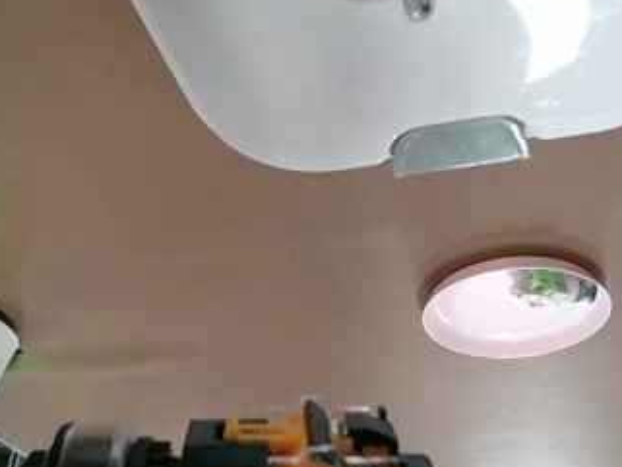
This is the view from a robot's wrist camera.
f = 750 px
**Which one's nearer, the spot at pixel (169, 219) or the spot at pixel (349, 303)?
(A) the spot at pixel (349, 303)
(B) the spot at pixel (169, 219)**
B

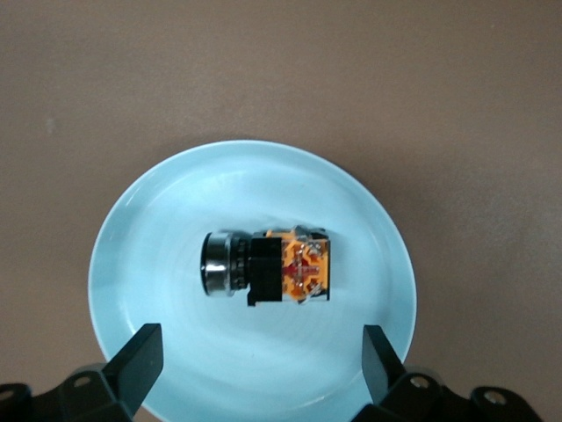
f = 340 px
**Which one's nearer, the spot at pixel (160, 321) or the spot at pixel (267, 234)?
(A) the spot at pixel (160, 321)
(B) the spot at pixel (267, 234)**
B

